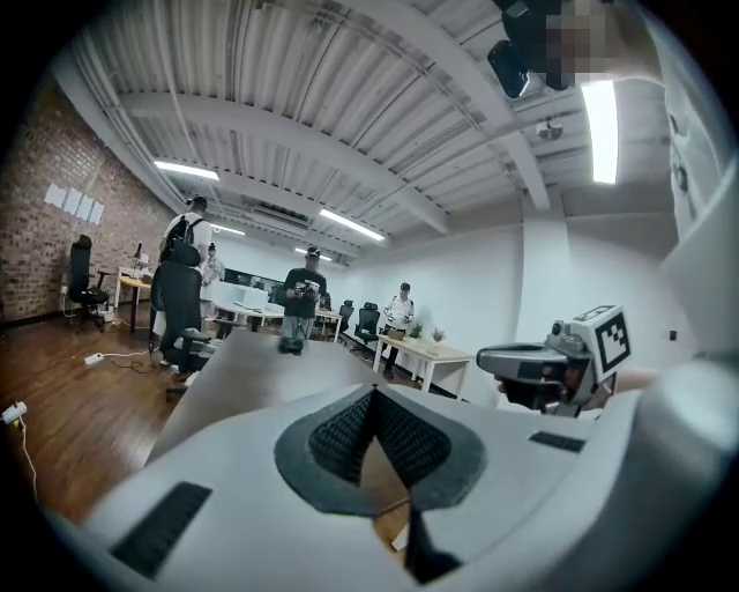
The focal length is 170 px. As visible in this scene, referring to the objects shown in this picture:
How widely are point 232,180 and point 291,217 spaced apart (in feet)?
5.219

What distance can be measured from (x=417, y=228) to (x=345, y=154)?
2171mm

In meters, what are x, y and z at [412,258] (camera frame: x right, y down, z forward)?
(0.855, -0.804, 3.552)

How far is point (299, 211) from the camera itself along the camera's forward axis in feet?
10.365

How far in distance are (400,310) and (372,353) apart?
172.0 cm

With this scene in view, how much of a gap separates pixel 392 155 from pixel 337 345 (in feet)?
7.561

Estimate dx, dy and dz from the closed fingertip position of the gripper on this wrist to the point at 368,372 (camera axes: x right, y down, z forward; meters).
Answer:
(-0.025, 0.369, 0.807)

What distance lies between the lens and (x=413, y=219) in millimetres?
3275

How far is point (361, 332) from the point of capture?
399.7 centimetres

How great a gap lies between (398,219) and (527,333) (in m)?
2.993

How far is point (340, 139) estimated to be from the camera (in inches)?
66.96

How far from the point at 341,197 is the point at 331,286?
3.580 m

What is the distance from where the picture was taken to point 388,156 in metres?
1.888

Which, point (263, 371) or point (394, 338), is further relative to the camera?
point (394, 338)

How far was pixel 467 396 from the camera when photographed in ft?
6.896

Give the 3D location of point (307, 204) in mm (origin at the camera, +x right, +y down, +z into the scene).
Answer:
(-1310, -1890, 3186)

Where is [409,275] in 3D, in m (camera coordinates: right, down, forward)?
(0.776, -0.436, 3.557)

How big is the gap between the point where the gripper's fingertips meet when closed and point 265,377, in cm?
68.2

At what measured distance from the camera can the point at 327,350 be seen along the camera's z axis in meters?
1.147

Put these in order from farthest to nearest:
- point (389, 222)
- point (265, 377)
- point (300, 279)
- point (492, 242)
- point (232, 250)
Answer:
point (232, 250) > point (389, 222) > point (492, 242) > point (300, 279) > point (265, 377)

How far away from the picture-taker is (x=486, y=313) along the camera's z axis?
2135 millimetres

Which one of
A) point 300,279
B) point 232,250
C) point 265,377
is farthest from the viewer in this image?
point 232,250

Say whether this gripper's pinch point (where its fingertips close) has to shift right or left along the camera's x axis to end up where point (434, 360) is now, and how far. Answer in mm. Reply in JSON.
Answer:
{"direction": "right", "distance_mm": 637}

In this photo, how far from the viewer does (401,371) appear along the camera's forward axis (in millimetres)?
3284

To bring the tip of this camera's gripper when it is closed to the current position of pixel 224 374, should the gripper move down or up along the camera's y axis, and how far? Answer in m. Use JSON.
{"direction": "down", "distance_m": 0.227}

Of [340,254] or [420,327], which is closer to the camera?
[420,327]

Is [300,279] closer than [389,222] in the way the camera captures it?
Yes
